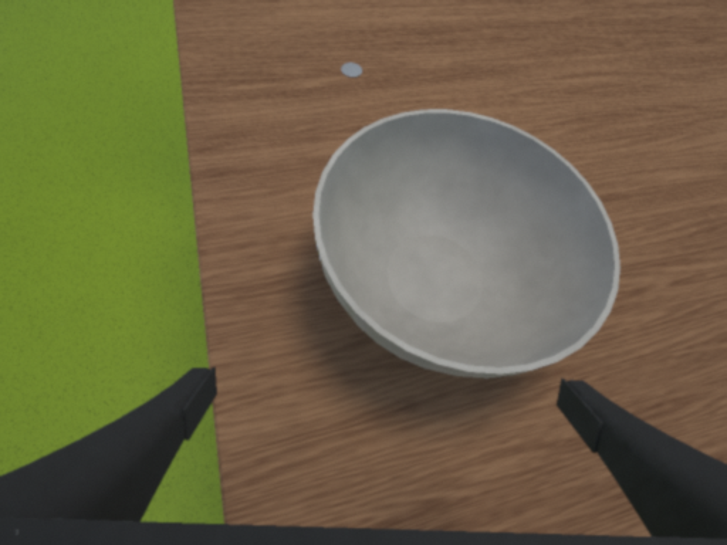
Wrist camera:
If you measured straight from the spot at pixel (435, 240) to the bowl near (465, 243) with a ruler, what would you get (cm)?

They're about 2.3 cm apart.

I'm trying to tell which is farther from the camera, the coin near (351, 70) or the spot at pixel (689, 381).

The coin near (351, 70), by depth.

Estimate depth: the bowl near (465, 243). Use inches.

The camera is 12.2 in from the bowl near (465, 243).

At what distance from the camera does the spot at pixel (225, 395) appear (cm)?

It's roughly 24.5 cm from the lens.

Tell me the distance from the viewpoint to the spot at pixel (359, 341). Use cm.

Roughly 27.1 cm.

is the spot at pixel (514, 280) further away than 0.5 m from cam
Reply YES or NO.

NO

